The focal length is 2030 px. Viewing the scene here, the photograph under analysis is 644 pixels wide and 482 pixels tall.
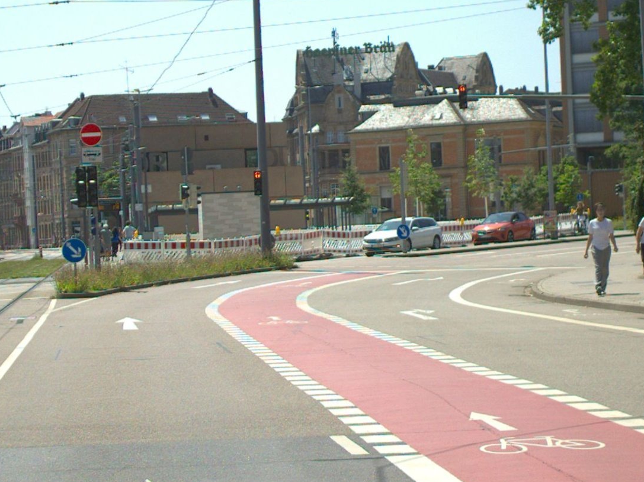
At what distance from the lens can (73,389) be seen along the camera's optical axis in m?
19.6

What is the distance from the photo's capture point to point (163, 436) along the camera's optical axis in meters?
14.7

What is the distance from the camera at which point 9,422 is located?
16.2m

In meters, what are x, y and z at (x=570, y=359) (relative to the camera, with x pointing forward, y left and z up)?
(22.19, -2.71, -1.28)

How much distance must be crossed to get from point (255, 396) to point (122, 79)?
35809 mm

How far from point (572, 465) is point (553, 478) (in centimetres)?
73

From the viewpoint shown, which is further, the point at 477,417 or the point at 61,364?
the point at 61,364

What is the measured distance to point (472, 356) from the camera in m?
23.0

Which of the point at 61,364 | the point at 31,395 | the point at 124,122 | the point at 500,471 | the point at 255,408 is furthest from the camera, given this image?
the point at 124,122

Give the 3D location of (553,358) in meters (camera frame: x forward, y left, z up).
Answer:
(22.37, -2.54, -1.28)

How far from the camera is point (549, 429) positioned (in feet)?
46.9

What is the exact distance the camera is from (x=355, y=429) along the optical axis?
1496cm

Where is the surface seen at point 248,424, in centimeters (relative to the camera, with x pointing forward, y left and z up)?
(1558, 56, -140)

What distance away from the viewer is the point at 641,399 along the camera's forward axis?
54.8 ft

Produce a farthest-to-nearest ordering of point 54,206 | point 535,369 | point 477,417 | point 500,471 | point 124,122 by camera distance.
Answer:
point 124,122
point 54,206
point 535,369
point 477,417
point 500,471

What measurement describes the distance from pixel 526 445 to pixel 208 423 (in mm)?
3052

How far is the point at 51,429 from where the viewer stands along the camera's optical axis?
51.1 feet

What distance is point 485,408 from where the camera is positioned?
52.9ft

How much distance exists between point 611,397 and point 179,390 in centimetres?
439

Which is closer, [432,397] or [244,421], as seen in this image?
[244,421]

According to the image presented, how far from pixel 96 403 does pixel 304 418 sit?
290 centimetres

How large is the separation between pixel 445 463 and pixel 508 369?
26.5 feet

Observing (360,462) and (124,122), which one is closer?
(360,462)
